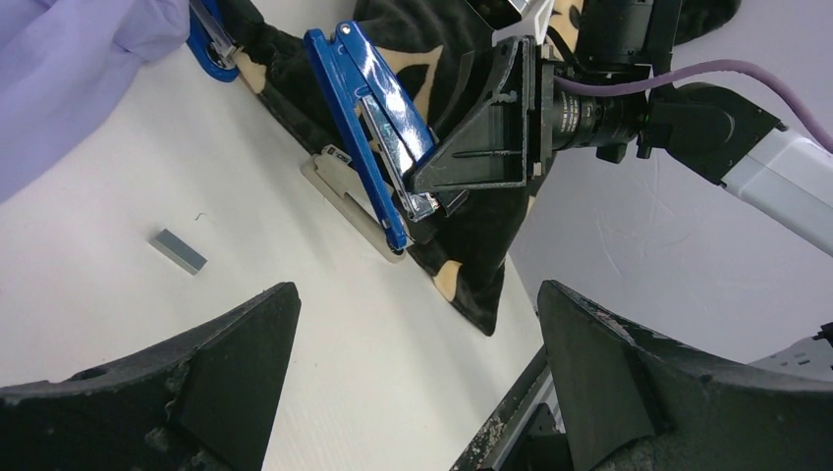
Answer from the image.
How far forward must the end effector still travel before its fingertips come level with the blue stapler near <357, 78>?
17.0 centimeters more.

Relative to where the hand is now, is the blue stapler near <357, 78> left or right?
Left.

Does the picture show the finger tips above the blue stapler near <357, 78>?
No.

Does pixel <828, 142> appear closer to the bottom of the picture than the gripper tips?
No.

